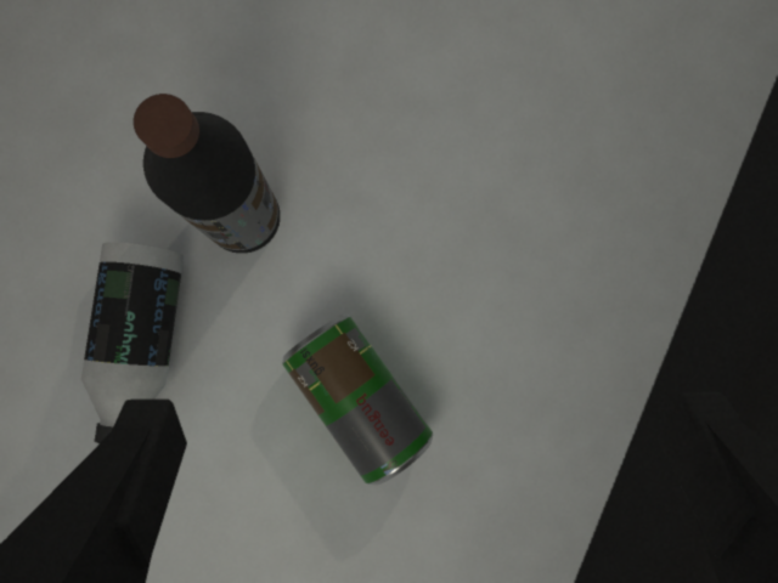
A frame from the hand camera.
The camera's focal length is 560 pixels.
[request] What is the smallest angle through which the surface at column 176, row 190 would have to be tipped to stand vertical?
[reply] Approximately 26°.
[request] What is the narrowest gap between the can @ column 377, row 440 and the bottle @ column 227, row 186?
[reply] Approximately 9.1 cm.
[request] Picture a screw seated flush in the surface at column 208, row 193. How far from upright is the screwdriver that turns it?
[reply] Approximately 64°.
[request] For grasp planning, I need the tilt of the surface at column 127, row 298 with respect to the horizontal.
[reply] Approximately 9°.
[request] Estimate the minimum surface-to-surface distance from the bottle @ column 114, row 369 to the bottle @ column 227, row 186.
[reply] Approximately 2.4 cm.
